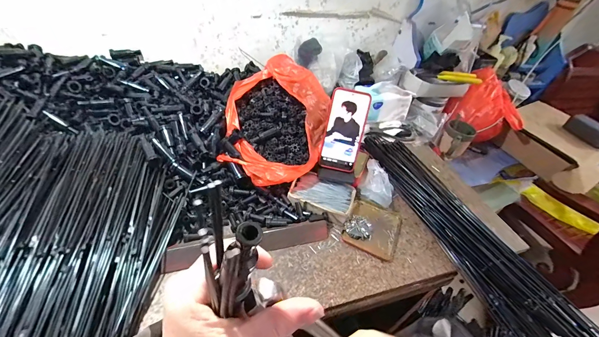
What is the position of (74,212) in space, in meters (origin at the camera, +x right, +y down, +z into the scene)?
(-0.334, 0.065, 0.409)

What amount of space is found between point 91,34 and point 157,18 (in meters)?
0.16

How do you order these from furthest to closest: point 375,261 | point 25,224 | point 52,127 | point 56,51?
point 56,51 → point 52,127 → point 375,261 → point 25,224

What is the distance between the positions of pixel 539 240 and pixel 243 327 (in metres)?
1.54

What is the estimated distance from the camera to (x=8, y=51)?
0.57 m

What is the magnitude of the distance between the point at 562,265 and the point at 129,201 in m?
1.62

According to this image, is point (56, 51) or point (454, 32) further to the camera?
point (454, 32)

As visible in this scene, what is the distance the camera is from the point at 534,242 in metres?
1.22

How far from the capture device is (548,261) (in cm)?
120.6

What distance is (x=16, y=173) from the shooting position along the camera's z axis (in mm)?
404

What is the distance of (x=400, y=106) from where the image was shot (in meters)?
0.77

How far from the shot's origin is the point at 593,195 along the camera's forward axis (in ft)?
4.22

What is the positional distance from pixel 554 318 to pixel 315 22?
2.700 feet

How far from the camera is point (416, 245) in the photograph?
0.55 m

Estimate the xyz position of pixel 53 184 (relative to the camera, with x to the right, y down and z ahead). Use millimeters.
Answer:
(-379, 25, 424)

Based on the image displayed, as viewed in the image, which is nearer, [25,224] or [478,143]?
[25,224]

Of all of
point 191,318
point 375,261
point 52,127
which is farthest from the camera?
point 52,127

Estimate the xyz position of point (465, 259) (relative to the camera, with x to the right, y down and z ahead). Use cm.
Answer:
(31.2, 17.0, 51.6)

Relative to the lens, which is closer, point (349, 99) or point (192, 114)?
point (349, 99)

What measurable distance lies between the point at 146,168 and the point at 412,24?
0.84 meters

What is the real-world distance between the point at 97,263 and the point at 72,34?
576 mm

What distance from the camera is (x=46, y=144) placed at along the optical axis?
0.45 meters

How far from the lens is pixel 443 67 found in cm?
82.7
